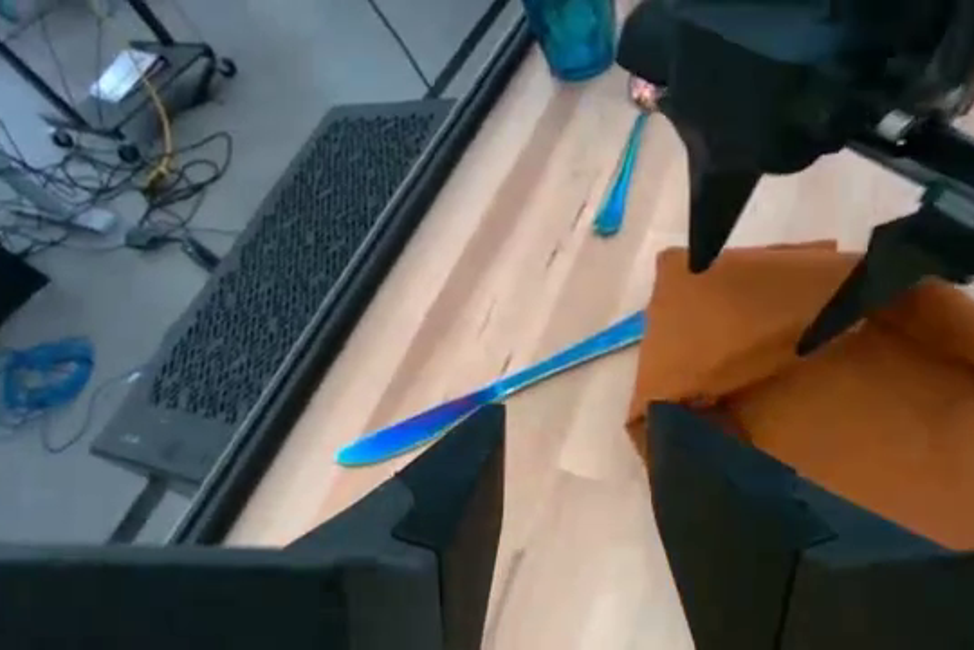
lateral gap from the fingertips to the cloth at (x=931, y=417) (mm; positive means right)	168
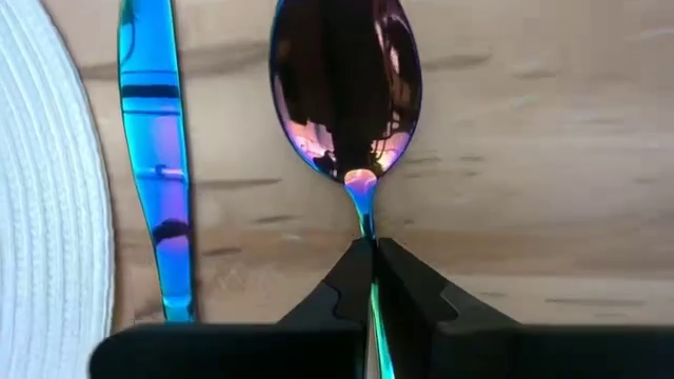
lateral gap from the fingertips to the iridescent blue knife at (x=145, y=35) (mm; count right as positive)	-69
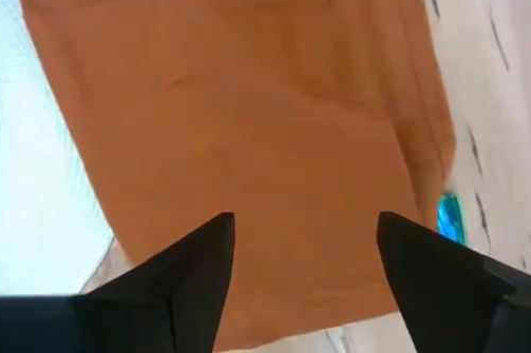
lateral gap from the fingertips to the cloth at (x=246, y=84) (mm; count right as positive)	-28
